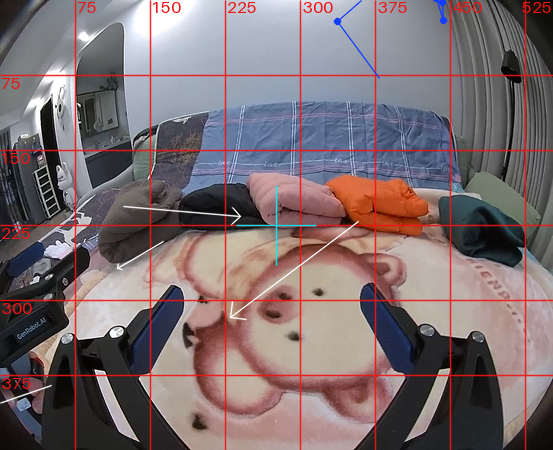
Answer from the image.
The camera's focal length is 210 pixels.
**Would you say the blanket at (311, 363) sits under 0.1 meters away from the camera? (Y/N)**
N

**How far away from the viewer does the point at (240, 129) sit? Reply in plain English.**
The camera is 1.113 meters from the point at (240, 129).

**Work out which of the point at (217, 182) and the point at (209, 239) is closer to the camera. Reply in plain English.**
Should be the point at (209, 239).

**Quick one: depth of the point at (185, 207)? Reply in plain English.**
That's 0.485 meters.

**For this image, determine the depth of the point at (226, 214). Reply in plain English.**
Close to 0.503 meters.

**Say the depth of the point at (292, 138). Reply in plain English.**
Close to 1.061 meters.

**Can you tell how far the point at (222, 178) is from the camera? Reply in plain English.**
Depth: 1.046 meters.

